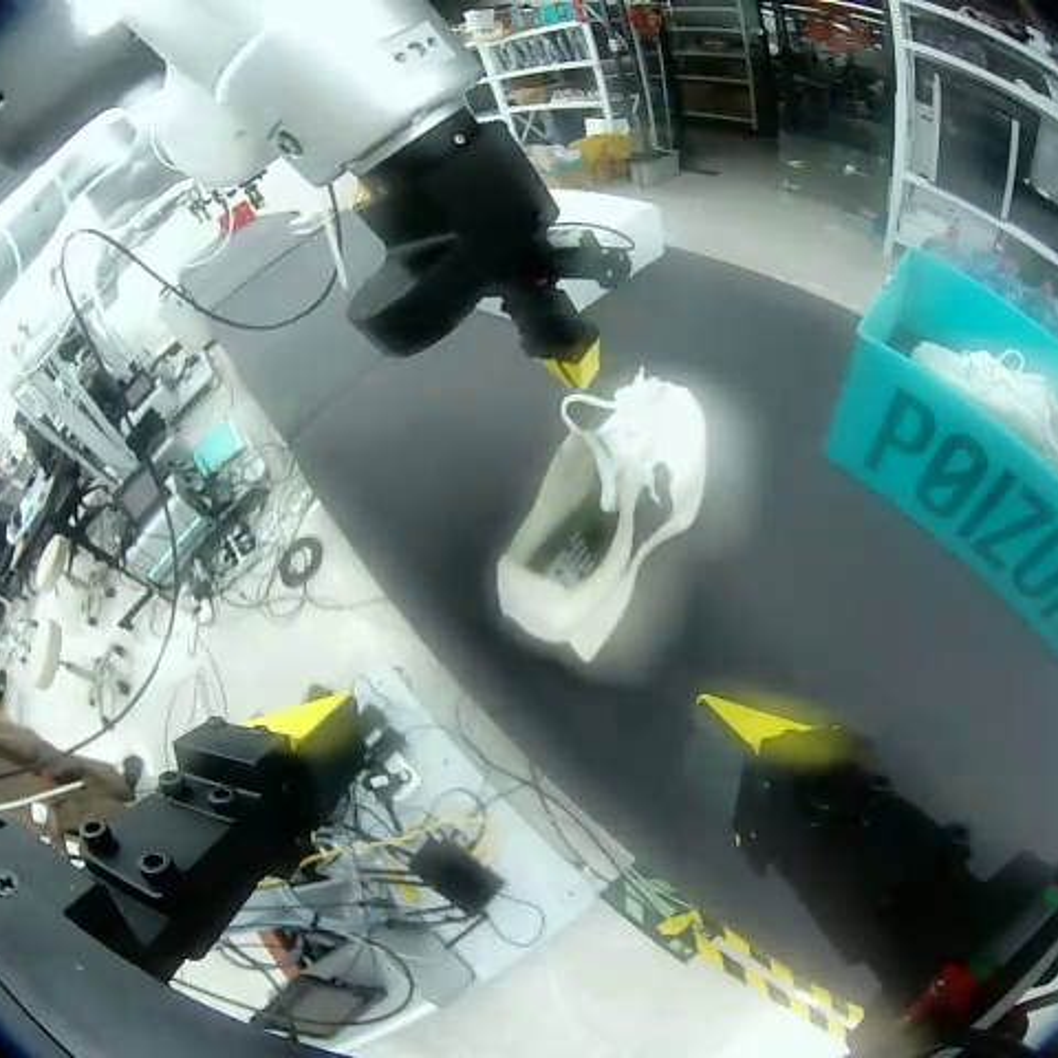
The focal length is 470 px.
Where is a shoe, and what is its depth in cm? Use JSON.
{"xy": [622, 486], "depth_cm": 33.1}
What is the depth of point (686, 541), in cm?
40.4
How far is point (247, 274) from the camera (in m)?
1.367
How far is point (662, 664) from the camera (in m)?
0.356
